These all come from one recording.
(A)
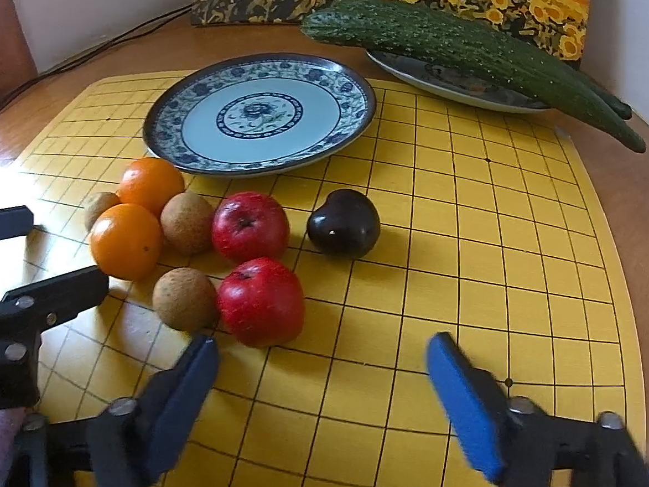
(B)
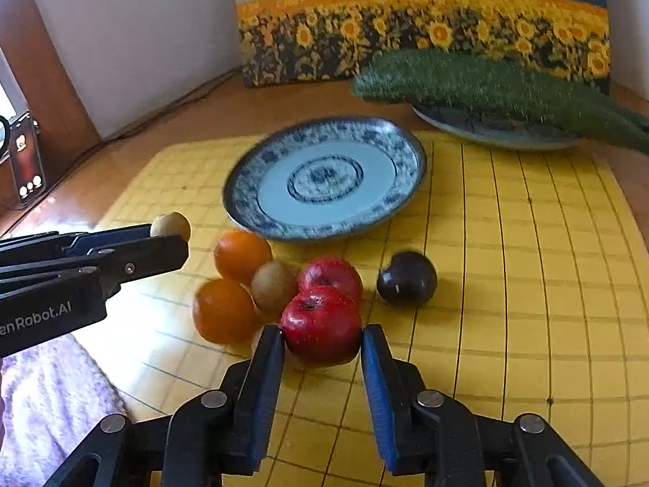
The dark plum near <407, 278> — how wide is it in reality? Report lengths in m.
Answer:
About 0.029 m
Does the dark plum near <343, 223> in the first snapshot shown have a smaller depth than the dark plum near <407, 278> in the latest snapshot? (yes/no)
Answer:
Yes
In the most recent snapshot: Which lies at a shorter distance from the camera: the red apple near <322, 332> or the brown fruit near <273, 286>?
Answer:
The red apple
